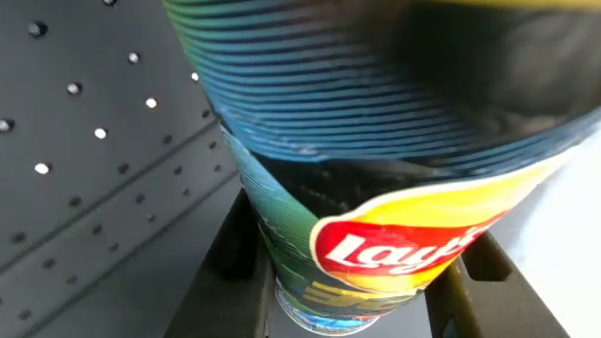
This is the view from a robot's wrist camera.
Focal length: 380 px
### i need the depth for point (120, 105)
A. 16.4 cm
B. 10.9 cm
A

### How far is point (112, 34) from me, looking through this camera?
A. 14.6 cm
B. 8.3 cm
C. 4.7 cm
A

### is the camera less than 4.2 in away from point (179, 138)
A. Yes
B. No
B

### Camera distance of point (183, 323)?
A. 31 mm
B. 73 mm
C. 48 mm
B

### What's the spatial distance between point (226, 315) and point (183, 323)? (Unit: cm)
0.8 cm

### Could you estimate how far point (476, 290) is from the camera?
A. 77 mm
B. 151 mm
A

